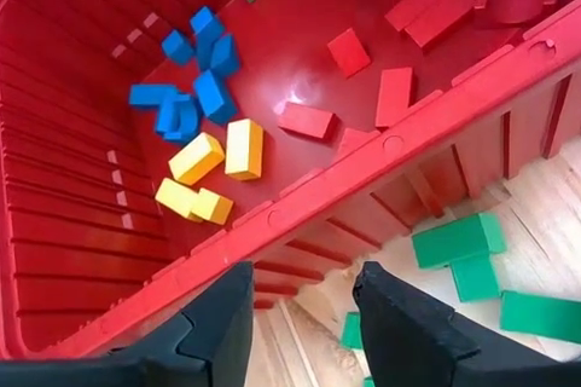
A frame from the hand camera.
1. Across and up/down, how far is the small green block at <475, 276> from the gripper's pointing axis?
It's 14.3 cm to the right and 9.7 cm down in the gripper's frame.
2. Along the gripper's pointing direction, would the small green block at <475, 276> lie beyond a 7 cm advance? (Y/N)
Y
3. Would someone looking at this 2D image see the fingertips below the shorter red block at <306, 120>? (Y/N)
Y.
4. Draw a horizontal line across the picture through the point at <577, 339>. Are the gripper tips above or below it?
In the picture, the gripper tips are above the point at <577, 339>.
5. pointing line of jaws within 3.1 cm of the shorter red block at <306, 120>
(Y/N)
Y
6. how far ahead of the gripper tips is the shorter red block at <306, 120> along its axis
The shorter red block at <306, 120>: 33.4 cm.
